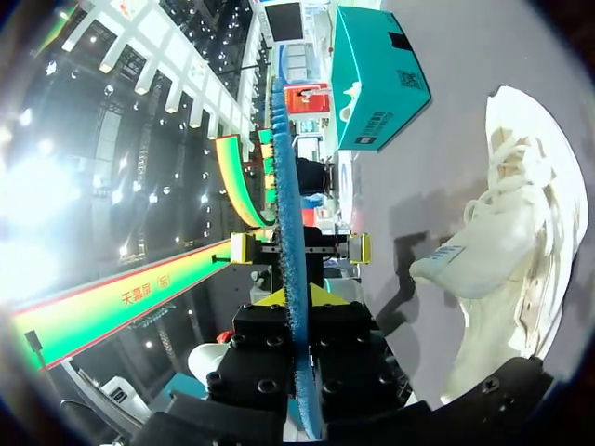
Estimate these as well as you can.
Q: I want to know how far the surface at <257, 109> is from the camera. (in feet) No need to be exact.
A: 28ft, roughly.
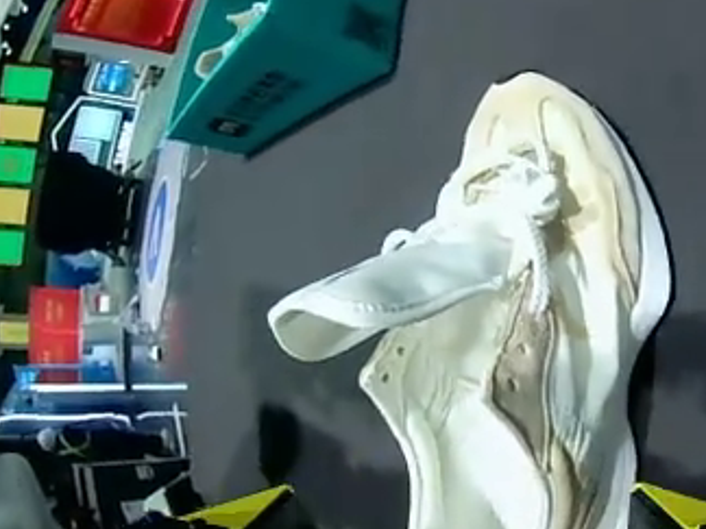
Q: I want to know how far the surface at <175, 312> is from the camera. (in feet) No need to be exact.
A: 13ft, roughly.
